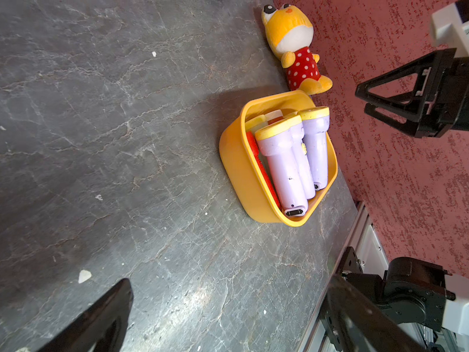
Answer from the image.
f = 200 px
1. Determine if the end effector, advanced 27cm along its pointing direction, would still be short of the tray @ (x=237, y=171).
no
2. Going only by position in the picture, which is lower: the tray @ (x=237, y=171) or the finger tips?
the finger tips
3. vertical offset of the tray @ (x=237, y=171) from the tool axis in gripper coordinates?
down 2.3cm
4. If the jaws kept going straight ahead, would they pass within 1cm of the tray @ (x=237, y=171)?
no
